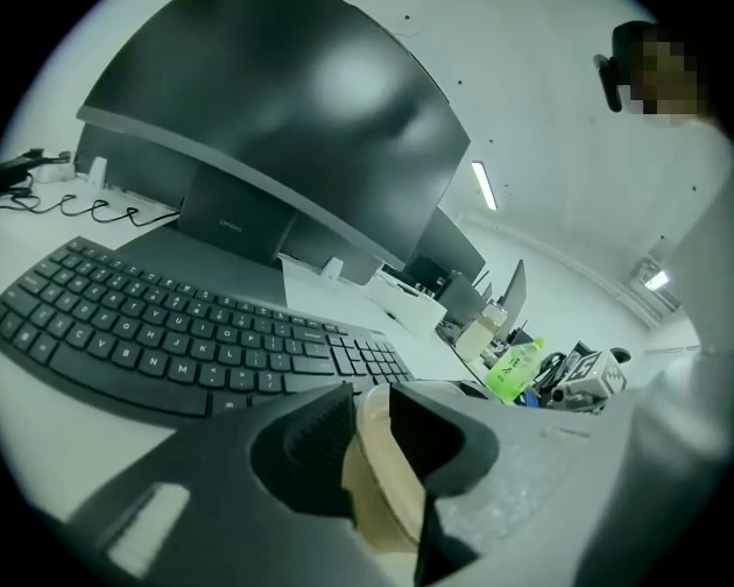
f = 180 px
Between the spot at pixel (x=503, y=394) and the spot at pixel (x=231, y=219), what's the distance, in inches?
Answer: around 26.9in
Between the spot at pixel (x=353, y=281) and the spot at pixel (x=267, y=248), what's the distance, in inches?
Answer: around 9.8in
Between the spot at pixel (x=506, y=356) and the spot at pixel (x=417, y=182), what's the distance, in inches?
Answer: around 18.9in
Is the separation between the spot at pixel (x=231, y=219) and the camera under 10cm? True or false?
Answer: false
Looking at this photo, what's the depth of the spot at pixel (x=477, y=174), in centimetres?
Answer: around 216.7cm
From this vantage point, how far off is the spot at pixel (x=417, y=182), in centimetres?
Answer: around 24.5cm
